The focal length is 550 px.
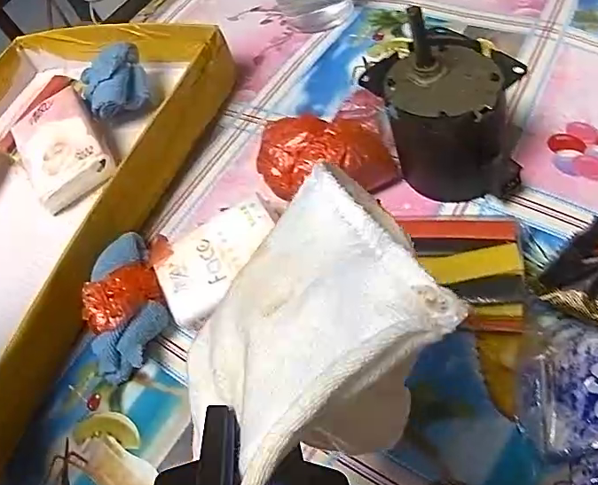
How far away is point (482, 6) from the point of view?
354 millimetres

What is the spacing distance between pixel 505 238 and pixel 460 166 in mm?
42

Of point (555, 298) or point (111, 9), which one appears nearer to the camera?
point (555, 298)

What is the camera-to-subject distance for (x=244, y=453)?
0.317 feet

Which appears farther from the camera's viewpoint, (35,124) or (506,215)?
(35,124)

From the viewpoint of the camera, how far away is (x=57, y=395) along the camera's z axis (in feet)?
0.87

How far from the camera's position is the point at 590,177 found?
0.25m

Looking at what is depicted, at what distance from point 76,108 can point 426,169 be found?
9.26 inches

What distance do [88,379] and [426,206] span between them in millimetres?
198

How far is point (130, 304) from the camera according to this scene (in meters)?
0.25

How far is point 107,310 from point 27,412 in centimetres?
8.0

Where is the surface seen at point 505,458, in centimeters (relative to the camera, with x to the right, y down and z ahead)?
(8.3, 8.3, 19.1)

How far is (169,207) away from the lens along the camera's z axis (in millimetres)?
323

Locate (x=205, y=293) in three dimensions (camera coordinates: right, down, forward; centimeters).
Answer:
(-4.4, 2.4, 25.6)

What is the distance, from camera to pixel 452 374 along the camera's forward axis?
0.714 feet

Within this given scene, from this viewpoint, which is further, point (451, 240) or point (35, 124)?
point (35, 124)

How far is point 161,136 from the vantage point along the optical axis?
310 millimetres
